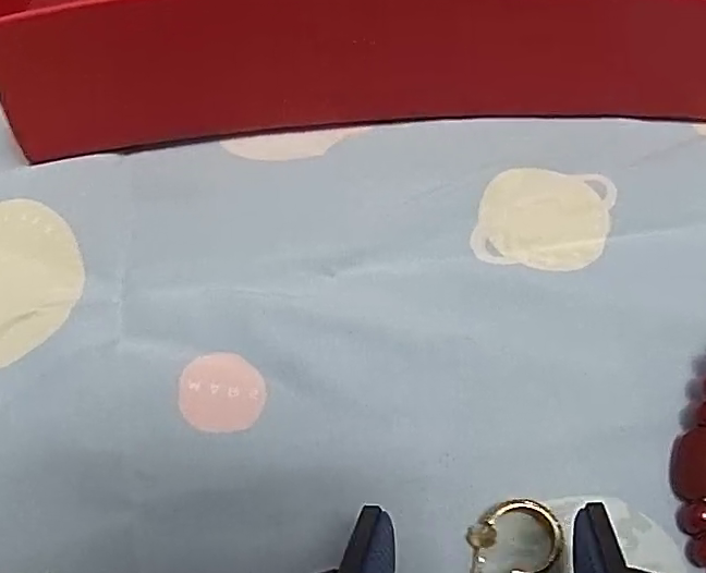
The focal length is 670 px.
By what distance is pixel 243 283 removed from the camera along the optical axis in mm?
157

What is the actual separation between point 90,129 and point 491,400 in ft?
0.41

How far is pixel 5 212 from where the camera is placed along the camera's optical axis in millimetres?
167

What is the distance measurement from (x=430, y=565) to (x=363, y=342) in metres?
0.05

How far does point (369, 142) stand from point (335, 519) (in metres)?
0.10

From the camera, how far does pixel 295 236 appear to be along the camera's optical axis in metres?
0.16

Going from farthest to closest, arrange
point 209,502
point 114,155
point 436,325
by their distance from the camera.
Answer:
point 114,155, point 436,325, point 209,502

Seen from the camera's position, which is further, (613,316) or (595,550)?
(613,316)

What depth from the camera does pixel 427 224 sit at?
167 mm

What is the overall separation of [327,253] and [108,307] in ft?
0.18

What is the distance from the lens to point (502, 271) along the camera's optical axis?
0.16 metres

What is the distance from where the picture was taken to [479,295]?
0.514 ft

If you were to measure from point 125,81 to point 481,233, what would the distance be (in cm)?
9.8

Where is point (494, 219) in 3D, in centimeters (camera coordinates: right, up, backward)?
(3.6, 1.7, -16.8)

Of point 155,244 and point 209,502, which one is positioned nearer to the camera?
point 209,502

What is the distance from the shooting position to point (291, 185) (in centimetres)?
17.2

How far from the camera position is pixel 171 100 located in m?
0.16

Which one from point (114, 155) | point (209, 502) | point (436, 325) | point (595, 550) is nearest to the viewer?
point (595, 550)

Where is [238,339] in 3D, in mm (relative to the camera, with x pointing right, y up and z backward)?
(-26, -11, -150)

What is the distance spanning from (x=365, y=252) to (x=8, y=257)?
0.309ft

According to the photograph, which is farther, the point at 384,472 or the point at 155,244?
the point at 155,244

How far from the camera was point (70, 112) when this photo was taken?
161 millimetres

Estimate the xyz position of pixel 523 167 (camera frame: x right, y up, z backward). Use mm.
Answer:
(46, 33, -177)
